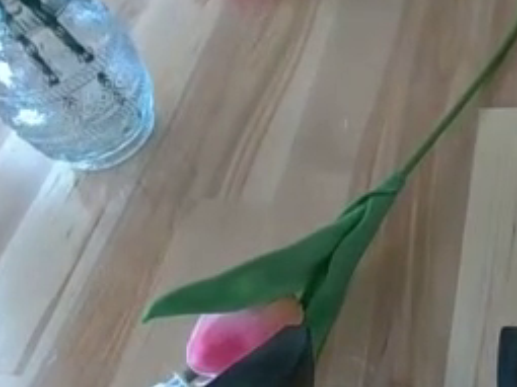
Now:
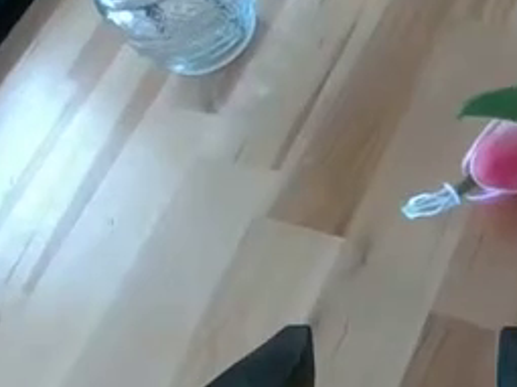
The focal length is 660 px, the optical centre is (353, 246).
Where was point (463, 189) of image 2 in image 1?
[190, 376]
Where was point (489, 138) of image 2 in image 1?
[201, 329]
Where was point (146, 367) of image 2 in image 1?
out of view
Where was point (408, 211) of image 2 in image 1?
out of view
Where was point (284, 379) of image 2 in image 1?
on the gripper
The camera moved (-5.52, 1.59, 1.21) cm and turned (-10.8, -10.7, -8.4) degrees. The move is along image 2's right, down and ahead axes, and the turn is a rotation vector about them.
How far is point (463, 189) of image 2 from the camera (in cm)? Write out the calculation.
In image 1: (190, 376)
Lens distortion: small
Without the rotation = (190, 376) rotated by (10.8, 10.7, 8.4) degrees = (310, 233)
Parallax in x = 310 − 463 = -153 px
Pixels from centre = 310 − 353 = -43 px
Depth = (focal length × move right − pixels from centre × move ahead) ÷ parallax = (660 × (-5.52) − (-43) × 1.21) ÷ (-153) = (-3643.2 − (-52.03)) ÷ (-153) = -3591.17 ÷ (-153) = 23.5 cm
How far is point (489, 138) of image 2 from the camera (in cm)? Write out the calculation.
In image 1: (201, 329)
Lens distortion: small
Without the rotation = (201, 329) rotated by (10.8, 10.7, 8.4) degrees = (326, 190)
Parallax in x = 326 − 489 = -163 px
Pixels from centre = 326 − 353 = -27 px
Depth = (focal length × move right − pixels from centre × move ahead) ÷ parallax = (660 × (-5.52) − (-27) × 1.21) ÷ (-163) = (-3643.2 − (-32.67)) ÷ (-163) = -3610.53 ÷ (-163) = 22.2 cm
